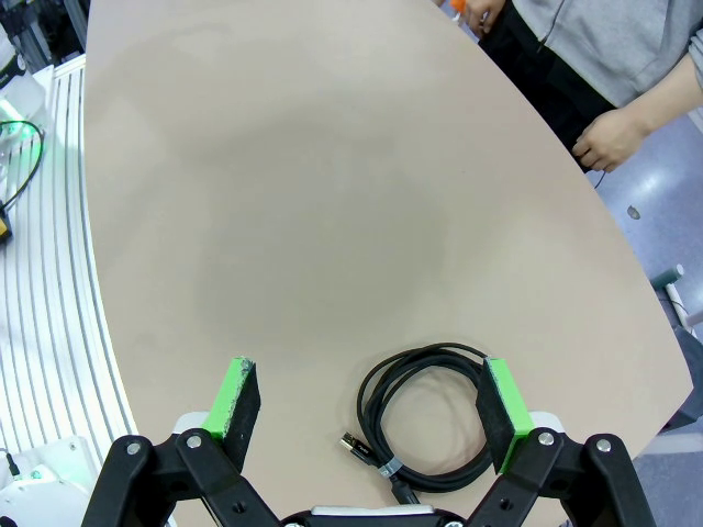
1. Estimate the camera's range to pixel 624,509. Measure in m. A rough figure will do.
0.06 metres.
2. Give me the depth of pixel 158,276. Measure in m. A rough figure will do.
0.36 metres.
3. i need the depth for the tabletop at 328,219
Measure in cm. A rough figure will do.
40 centimetres.
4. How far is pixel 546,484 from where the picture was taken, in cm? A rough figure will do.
9 centimetres.
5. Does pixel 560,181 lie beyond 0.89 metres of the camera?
No.
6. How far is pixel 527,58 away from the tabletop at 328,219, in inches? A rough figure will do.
22 inches.
